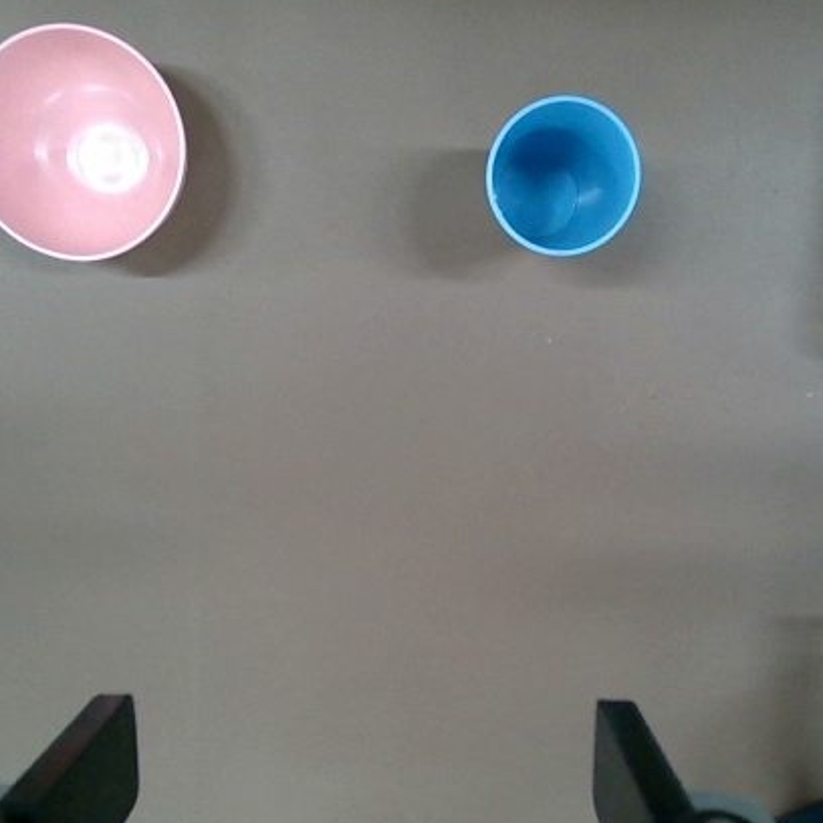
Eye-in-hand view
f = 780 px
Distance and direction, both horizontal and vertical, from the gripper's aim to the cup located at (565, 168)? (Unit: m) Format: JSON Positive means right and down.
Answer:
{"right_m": 0.106, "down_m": -0.190}
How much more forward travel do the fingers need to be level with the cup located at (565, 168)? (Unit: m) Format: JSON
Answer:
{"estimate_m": 0.365}
